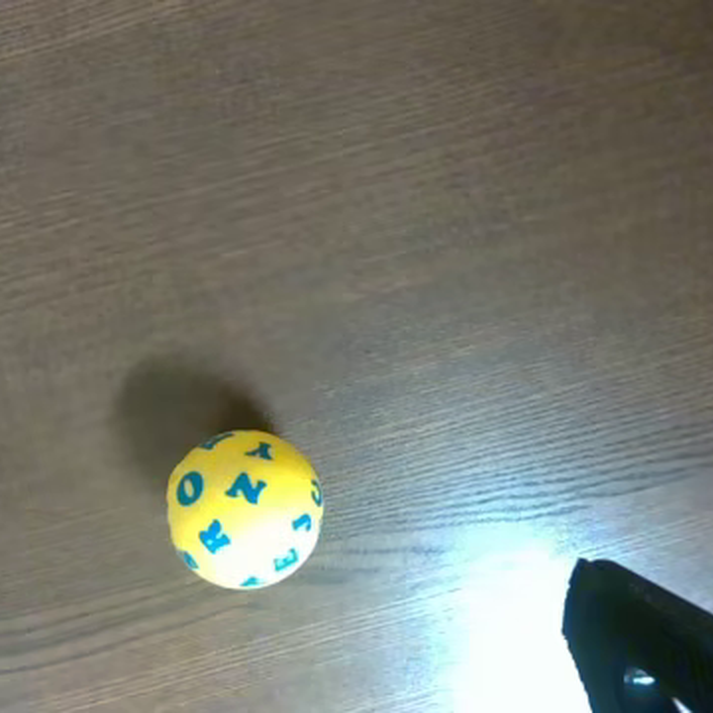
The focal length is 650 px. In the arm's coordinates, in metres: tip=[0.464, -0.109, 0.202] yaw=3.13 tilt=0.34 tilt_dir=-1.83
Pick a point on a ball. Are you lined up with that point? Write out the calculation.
Ball: pixel (246, 496)
Spot straight below the gripper: (237, 383)
Error right in the image ≈ 0.002 m
Error up in the image ≈ -0.034 m
Image right, in the arm's axes = (cos(yaw), sin(yaw)) = (cos(3.13), sin(3.13)) = (-1.000, 0.012)
Image up, in the arm's axes = (-sin(yaw), cos(yaw)) = (-0.012, -1.000)
Move = error right × image right + error up × image up = 0.002 × (-1.000, 0.012) + (-0.034) × (-0.012, -1.000) = (-0.002, 0.034) m
New position = tip + move = (0.464, -0.109) + (-0.002, 0.034) = (0.462, -0.075) m
Distance to move = √((-0.002)² + 0.034²) = 0.034 m
Lined up (within 0.02 m)? 0.034 ≥ 0.02, so no
